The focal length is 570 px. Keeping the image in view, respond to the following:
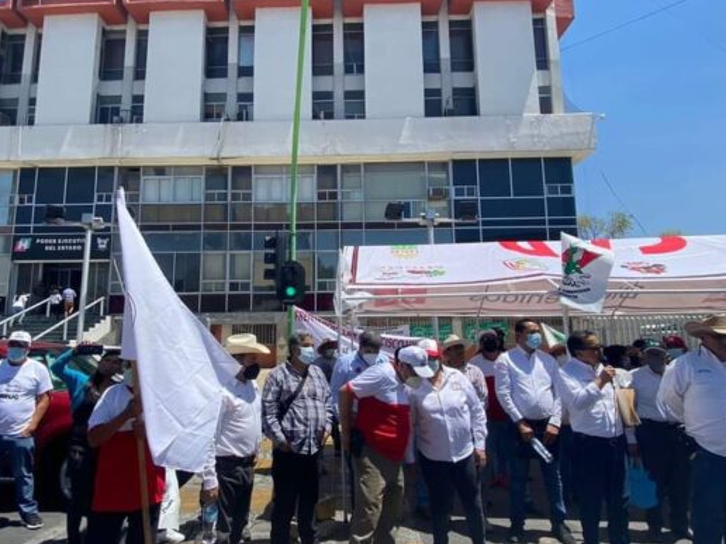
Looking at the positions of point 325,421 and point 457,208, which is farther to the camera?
point 457,208

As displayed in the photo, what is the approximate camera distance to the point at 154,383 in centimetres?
318

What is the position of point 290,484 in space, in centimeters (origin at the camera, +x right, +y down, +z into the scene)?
(-61, 178, 471)

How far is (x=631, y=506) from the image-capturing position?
6882 mm

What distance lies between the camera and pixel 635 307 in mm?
11046

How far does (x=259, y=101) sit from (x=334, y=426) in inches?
907

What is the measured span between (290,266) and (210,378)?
7159 millimetres

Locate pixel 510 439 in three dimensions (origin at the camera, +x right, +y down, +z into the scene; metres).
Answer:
(1.54, 1.76, 6.09)

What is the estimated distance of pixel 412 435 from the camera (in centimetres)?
482

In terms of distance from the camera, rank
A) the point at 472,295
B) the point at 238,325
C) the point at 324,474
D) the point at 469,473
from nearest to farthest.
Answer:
the point at 469,473 → the point at 324,474 → the point at 472,295 → the point at 238,325

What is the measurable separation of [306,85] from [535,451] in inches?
991

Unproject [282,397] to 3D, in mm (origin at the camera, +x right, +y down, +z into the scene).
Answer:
(-698, 1072, 4830)

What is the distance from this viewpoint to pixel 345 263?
8.59 m

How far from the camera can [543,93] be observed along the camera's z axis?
1109 inches

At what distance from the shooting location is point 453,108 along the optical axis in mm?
28082

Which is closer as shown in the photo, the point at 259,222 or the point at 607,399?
the point at 607,399

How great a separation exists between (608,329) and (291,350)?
34.9 feet

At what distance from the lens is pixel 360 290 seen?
823cm

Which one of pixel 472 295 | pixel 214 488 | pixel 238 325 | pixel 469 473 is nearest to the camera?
pixel 214 488

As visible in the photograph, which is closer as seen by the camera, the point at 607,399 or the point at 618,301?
the point at 607,399

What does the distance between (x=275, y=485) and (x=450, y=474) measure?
4.77 feet

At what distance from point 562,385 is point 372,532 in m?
2.17

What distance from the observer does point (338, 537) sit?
552 cm
